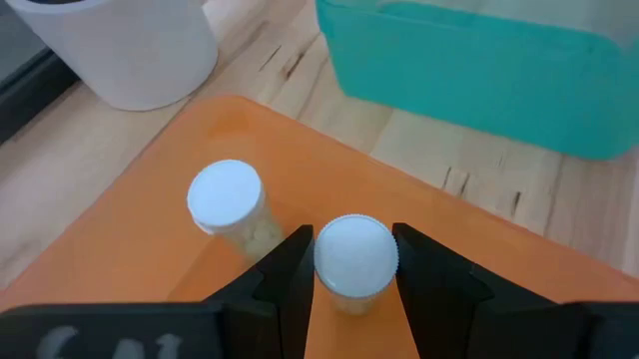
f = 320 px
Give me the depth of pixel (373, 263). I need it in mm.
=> 93mm
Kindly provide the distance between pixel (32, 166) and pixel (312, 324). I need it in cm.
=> 21.0cm
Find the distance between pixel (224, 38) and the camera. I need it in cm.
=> 25.5cm
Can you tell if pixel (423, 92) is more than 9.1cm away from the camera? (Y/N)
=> Y
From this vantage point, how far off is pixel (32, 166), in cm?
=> 21.0cm
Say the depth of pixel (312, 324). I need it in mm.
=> 148mm
